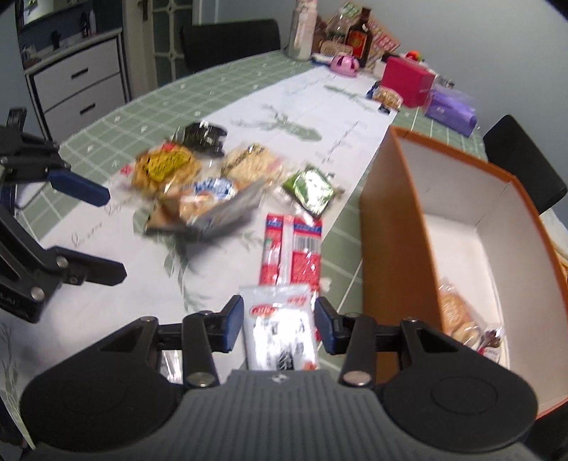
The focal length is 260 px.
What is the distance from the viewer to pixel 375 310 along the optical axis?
0.22 m

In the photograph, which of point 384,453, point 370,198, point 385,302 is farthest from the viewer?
point 370,198

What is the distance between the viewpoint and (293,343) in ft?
0.68

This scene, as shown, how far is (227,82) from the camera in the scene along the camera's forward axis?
1.858 feet

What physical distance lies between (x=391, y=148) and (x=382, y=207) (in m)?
0.06

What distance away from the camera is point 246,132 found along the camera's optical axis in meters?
0.42

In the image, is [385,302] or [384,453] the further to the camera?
[385,302]

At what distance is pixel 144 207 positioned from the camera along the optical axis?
0.975ft

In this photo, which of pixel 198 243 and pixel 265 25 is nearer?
pixel 198 243

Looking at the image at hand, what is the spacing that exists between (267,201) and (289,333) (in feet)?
0.56

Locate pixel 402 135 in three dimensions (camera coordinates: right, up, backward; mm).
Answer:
(139, 118, -263)

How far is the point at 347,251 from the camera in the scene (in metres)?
0.29

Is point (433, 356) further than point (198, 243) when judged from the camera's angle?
No

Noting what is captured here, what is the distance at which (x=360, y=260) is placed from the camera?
0.940ft

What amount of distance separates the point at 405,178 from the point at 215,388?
21.0 centimetres

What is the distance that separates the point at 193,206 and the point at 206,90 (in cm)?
44.0

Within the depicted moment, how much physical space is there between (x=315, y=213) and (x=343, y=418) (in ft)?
0.88

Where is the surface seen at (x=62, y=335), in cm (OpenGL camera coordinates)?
(-21.8, -9.6, -18.6)

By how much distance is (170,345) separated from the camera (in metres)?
0.08

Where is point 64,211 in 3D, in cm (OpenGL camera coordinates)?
(-30.0, 3.9, -27.9)

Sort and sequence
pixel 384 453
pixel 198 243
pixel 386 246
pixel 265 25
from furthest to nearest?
pixel 265 25 > pixel 198 243 > pixel 386 246 > pixel 384 453

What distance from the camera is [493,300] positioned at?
0.878 feet

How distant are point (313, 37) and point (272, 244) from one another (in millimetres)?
914
